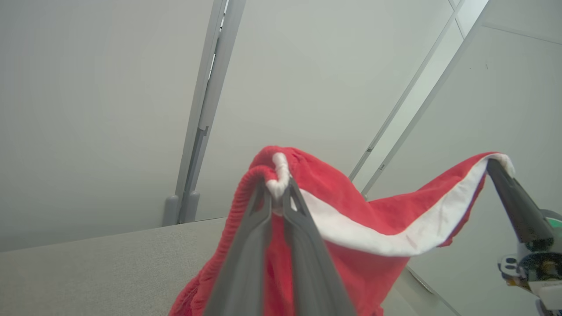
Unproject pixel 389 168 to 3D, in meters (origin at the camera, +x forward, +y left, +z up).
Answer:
(1.201, -0.606, -0.090)

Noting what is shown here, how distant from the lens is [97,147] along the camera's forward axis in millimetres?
489

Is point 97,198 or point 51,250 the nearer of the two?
point 51,250

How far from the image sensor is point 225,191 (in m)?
0.819

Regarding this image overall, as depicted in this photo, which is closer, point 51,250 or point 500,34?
point 51,250

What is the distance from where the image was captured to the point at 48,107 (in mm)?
397

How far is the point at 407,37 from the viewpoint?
901 mm

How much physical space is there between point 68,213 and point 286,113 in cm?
67.6

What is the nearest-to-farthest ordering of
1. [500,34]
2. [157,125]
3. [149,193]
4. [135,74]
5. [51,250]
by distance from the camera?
[51,250] < [135,74] < [157,125] < [149,193] < [500,34]

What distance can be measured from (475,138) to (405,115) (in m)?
0.329

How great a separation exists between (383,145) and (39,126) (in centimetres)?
136.2

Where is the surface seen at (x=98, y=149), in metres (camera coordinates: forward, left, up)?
(0.492, 0.423, 0.006)

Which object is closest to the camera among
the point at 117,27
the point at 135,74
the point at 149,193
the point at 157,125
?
the point at 117,27

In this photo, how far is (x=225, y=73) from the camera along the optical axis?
1.894ft

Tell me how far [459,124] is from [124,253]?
1.341 m

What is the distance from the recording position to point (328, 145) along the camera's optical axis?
3.362ft

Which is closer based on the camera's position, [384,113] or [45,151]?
[45,151]

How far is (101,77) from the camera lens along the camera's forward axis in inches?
16.62

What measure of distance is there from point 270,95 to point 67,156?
531 mm

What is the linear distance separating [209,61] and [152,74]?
135mm

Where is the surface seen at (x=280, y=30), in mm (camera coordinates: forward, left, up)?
(582, -1, 332)

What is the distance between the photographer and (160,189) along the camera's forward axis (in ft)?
2.131

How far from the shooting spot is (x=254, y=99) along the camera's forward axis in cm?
66.7
